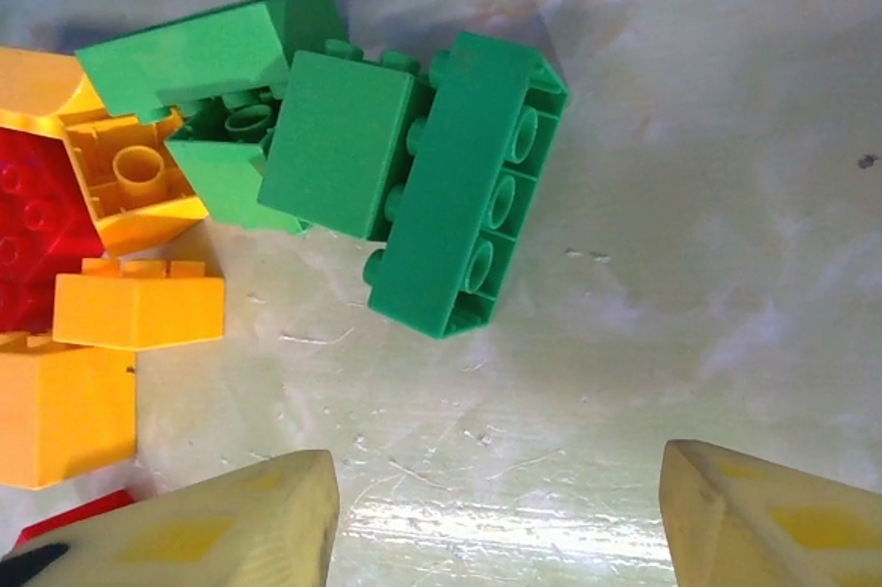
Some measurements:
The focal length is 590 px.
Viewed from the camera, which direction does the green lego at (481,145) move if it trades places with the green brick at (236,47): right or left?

Left

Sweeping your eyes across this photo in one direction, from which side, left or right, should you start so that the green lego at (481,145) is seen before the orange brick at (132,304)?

Right

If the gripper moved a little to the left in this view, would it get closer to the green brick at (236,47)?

Yes

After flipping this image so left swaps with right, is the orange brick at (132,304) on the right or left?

Right

